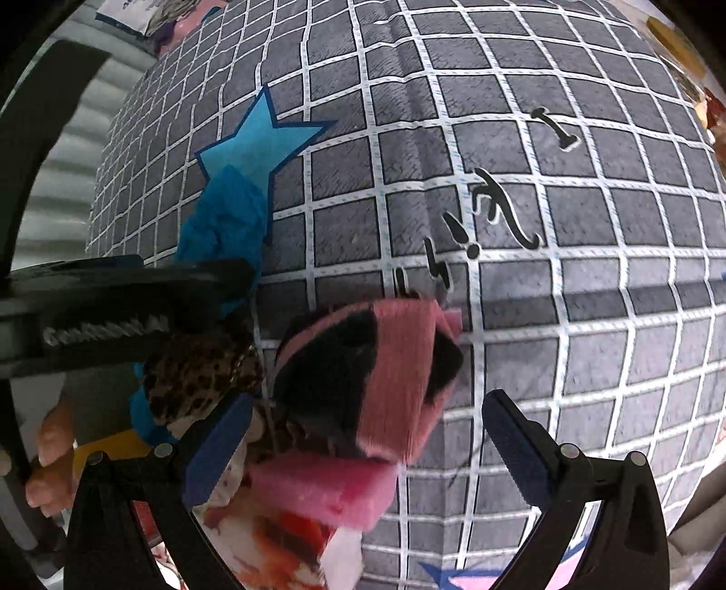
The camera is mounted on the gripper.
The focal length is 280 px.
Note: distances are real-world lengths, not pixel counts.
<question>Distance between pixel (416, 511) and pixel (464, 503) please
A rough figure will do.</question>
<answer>About 3 centimetres.</answer>
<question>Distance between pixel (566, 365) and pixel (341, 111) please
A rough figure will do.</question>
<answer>About 19 centimetres.</answer>
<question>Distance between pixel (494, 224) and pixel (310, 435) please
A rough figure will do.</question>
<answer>About 16 centimetres.</answer>
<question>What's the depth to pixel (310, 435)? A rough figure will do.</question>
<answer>About 16 centimetres.</answer>
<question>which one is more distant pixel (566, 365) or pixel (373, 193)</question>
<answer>Pixel (373, 193).</answer>
